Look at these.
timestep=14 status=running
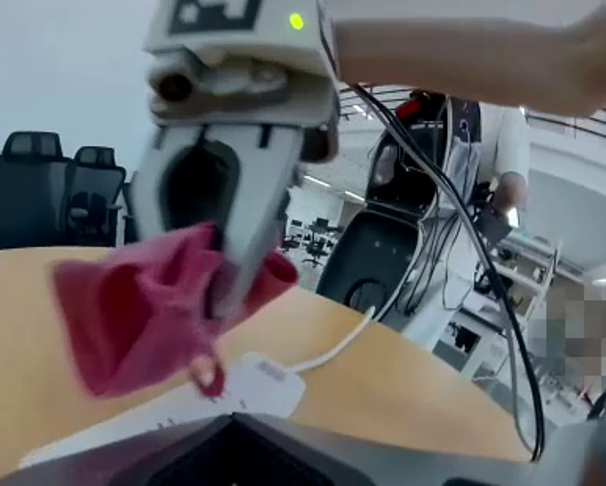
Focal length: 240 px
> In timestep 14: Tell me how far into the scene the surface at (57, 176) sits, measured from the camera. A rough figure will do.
94 centimeters
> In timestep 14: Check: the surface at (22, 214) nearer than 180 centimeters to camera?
yes
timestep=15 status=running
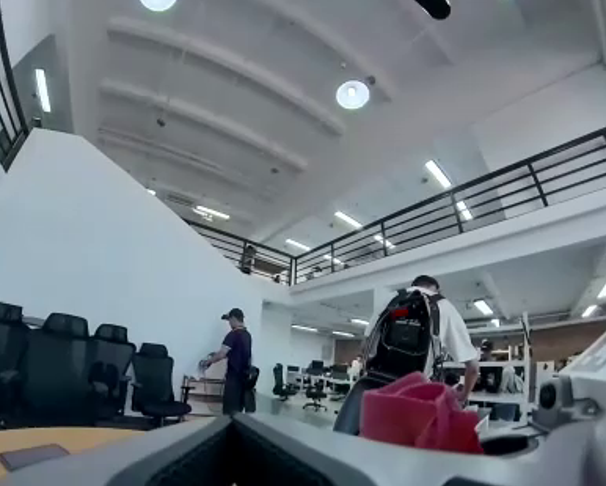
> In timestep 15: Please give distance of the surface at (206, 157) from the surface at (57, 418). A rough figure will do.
885 centimeters
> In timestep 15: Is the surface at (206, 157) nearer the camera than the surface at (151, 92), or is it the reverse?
the surface at (151, 92)
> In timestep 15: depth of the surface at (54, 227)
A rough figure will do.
205 centimeters
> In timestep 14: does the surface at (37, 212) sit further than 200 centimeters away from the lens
no
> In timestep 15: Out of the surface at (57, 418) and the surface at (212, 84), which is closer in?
the surface at (57, 418)
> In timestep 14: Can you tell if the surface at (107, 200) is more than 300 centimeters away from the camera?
no
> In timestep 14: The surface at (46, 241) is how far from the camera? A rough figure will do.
89 centimeters
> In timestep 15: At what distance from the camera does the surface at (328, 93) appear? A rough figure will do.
692 centimeters
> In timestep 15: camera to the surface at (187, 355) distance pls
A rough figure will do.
274 centimeters
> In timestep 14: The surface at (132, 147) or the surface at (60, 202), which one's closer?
the surface at (60, 202)
